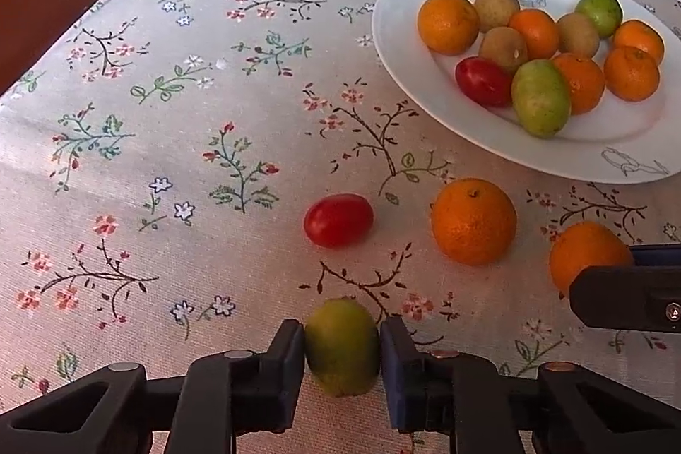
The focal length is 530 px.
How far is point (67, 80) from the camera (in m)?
0.26
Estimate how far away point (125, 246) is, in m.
0.20
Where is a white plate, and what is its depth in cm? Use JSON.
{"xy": [622, 142], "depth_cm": 23.5}
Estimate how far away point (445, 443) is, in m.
0.16
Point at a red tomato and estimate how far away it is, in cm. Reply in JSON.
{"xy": [336, 222], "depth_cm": 19.6}
